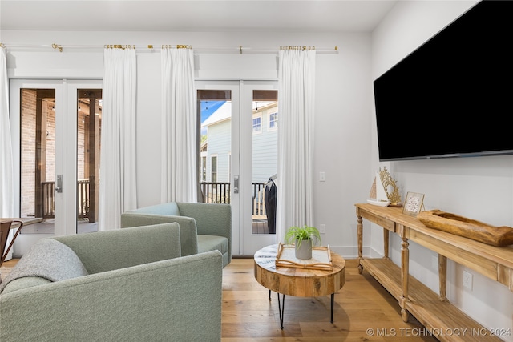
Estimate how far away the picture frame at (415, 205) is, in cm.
218.9
